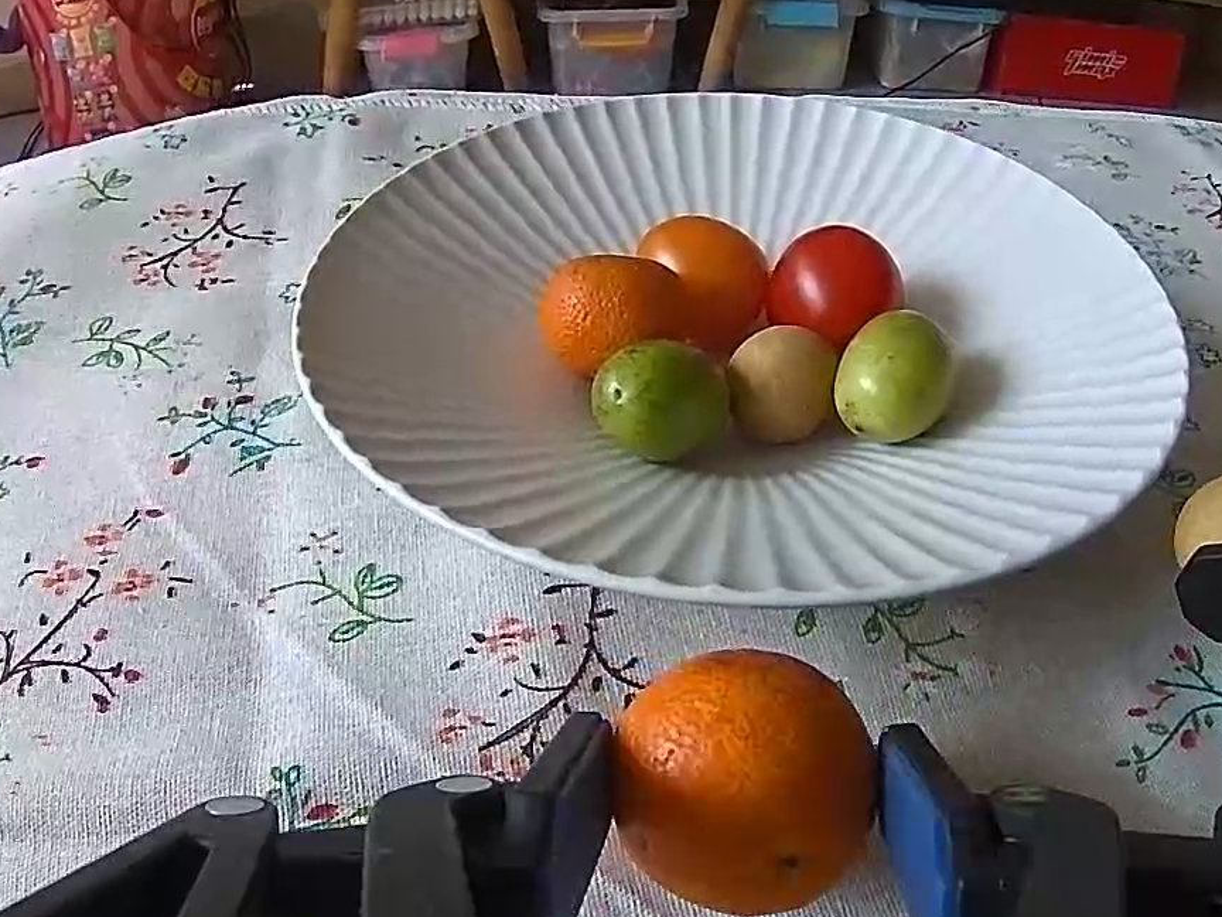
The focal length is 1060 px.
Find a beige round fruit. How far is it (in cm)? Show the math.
Location: (778, 378)
Opposite edges: (782, 326), (782, 443)
Apparent span = 443 - 326 = 117 px
True span ≈ 2.7 cm
Distance = focal length × true span / apparent span = 1060 × 2.7 / 117 = 24.5 cm
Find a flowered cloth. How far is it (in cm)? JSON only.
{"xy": [48, 505], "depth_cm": 22.0}
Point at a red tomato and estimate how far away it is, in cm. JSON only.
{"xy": [833, 282], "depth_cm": 25.2}
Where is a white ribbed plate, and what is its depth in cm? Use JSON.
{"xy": [425, 365], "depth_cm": 23.5}
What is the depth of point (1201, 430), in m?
0.281
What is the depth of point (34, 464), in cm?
23.0
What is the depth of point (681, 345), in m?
0.228
